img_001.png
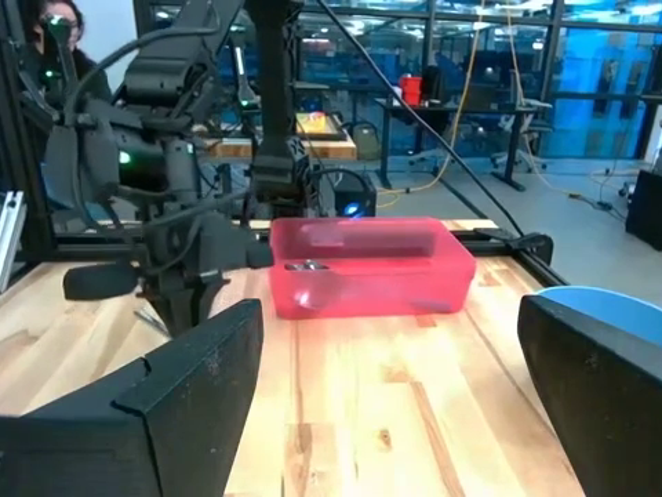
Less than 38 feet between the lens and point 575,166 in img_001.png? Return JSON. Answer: {"value": true}
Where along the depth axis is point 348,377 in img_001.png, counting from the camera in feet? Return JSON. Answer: {"value_ft": 1.5}
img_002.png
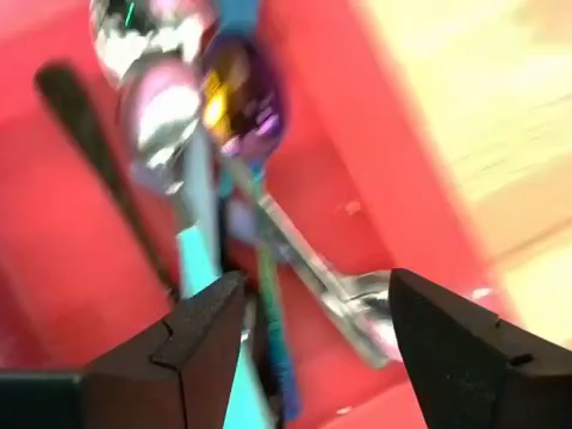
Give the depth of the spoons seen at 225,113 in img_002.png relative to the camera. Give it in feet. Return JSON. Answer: {"value_ft": 0.5}
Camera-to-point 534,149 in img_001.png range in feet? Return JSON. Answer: {"value_ft": 15.2}
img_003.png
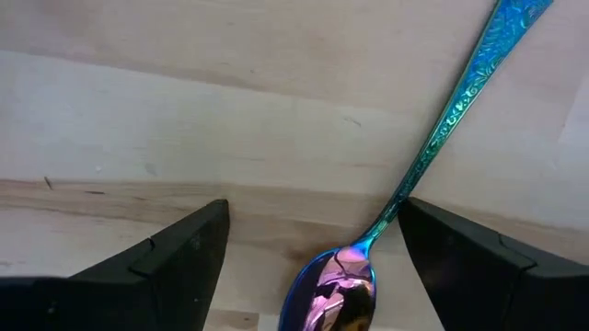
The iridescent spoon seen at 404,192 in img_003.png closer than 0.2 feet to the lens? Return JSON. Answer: {"value": false}
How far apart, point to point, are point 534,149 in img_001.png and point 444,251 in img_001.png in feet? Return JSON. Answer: {"value_ft": 15.1}
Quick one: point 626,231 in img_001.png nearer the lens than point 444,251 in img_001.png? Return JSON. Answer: {"value": false}
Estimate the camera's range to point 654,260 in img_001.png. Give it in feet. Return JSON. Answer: {"value_ft": 9.1}
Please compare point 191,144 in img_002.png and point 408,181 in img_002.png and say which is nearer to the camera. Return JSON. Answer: {"value": "point 191,144 in img_002.png"}
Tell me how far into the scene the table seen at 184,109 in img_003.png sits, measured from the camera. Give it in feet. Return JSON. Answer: {"value_ft": 0.4}
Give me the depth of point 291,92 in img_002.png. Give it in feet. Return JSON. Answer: {"value_ft": 0.6}
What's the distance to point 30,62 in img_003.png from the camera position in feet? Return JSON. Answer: {"value_ft": 0.3}
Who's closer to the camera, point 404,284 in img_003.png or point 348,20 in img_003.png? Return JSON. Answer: {"value": "point 348,20 in img_003.png"}
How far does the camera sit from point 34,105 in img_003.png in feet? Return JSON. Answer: {"value_ft": 0.4}
